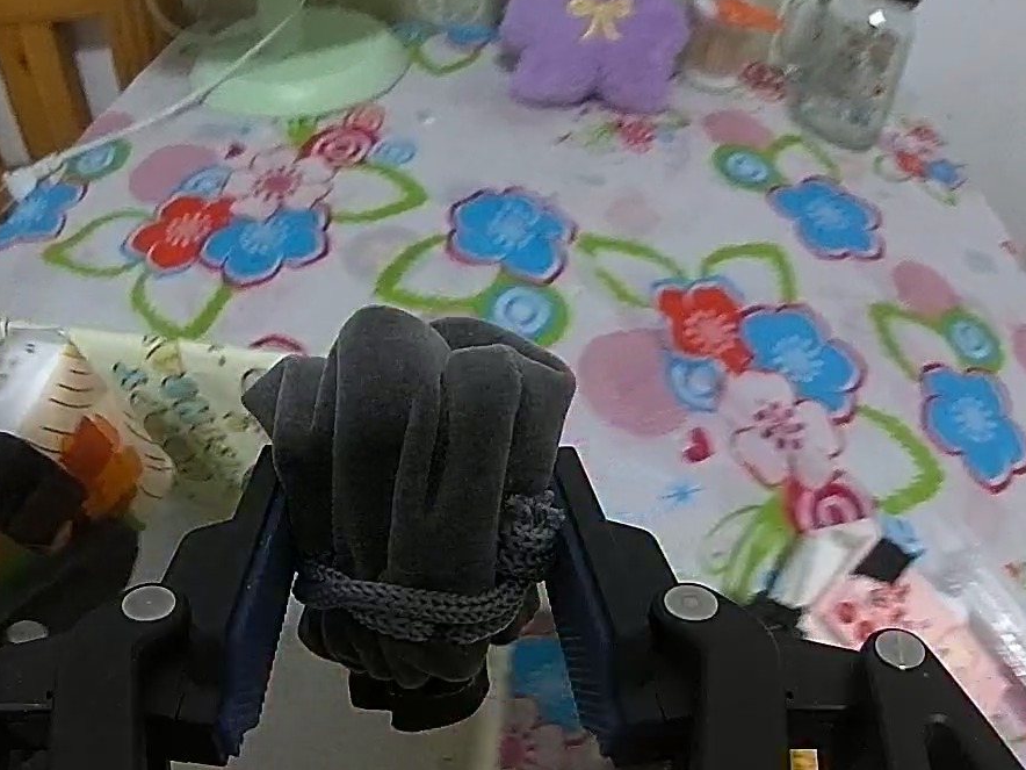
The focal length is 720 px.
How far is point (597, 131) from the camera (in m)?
0.485
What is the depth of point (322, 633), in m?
0.100
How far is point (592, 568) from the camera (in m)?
0.086
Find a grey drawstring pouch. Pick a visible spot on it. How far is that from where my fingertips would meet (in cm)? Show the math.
Where the fingertips would meet: at (422, 483), depth ≈ 12.9 cm
Grey drawstring pouch: at (412, 441), depth ≈ 9.5 cm
Ahead = object depth − fingertip depth = 9.5 − 12.9 = -3.4 cm
Right of the fingertips ≈ -0.2 cm
Down from the fingertips ≈ -1.6 cm
Straight-line distance = √(ahead² + right² + down²) = √((-3.4)² + (-0.2)² + (-1.6)²) = 3.8 cm
